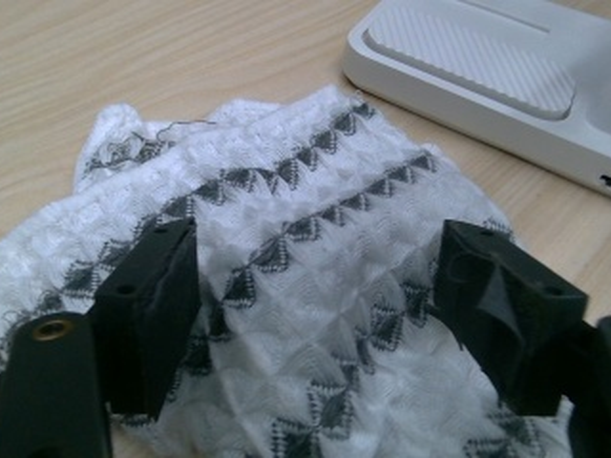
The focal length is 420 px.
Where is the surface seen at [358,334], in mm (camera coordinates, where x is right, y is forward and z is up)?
(11, 92, -23)

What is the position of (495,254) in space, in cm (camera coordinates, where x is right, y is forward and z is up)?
(3.7, 8.4, -0.5)

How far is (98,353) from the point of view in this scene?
0.06 m

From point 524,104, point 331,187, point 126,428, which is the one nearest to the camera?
point 126,428

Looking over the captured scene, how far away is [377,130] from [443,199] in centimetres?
3.8

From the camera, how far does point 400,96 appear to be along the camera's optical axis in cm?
18.2

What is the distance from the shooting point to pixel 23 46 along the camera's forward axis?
0.602 ft

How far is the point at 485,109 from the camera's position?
0.17 meters

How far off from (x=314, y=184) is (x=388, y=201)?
0.02 meters

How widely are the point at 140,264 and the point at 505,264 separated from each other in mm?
68

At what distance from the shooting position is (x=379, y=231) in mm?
102

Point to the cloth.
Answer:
[298,266]

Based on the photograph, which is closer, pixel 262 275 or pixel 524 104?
pixel 262 275

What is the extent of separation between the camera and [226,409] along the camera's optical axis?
84 millimetres

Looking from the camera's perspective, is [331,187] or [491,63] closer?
[331,187]

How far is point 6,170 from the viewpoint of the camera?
14.3 cm

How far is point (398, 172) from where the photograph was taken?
11.7 cm

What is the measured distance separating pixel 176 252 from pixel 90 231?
1.48 inches
